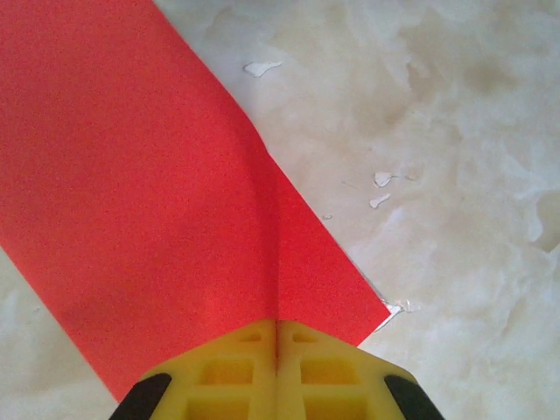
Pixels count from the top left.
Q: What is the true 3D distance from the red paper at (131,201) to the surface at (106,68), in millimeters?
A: Somewhere around 55 mm.
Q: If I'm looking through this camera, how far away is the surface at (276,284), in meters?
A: Around 0.135 m.
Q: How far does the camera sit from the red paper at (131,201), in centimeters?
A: Approximately 12.9 cm.
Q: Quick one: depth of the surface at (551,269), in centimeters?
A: 16.4 cm, roughly.
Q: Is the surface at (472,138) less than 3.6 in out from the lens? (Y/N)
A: N.
